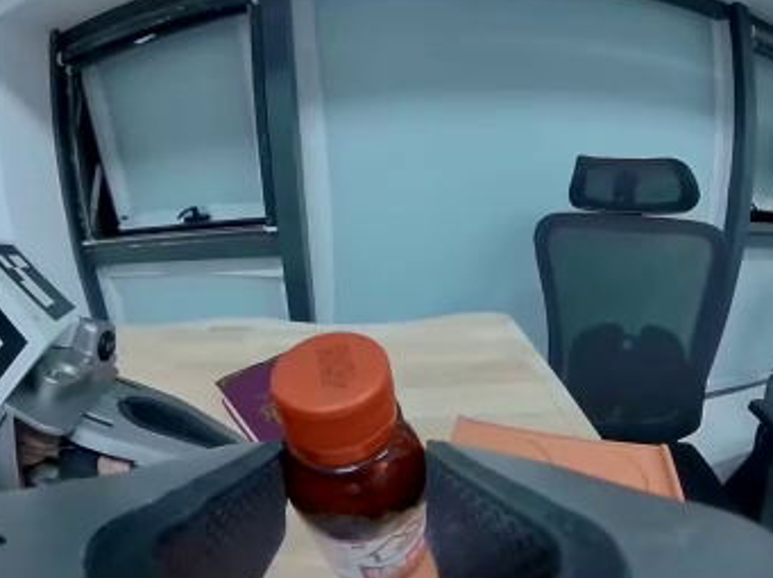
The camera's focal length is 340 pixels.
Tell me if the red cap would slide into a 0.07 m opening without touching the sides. Yes.
